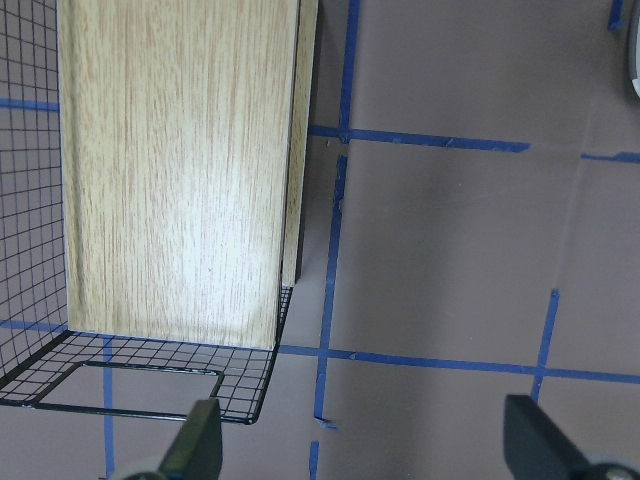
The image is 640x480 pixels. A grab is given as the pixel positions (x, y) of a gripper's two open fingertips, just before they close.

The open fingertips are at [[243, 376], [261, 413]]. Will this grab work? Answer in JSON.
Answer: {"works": true}

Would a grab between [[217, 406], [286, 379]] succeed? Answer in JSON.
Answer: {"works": true}

